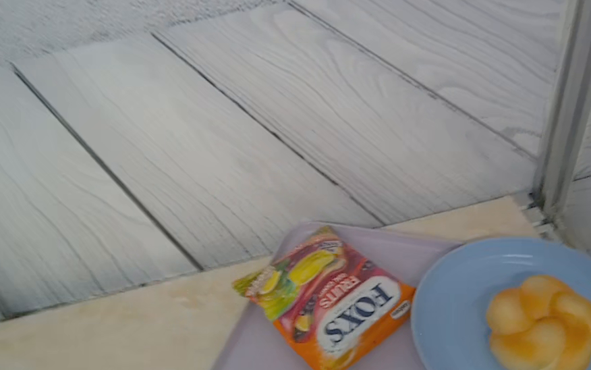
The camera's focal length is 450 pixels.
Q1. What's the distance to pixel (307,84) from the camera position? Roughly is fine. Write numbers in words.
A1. four hundred fifty-two millimetres

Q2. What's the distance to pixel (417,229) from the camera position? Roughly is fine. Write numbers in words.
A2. four hundred eighty-eight millimetres

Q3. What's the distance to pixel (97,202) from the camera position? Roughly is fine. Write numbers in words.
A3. four hundred ninety-two millimetres

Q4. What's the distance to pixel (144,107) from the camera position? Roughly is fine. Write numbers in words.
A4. four hundred fifty-one millimetres

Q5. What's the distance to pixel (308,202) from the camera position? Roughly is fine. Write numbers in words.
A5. five hundred sixteen millimetres

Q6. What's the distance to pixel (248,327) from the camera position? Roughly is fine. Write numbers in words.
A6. four hundred thirty-eight millimetres

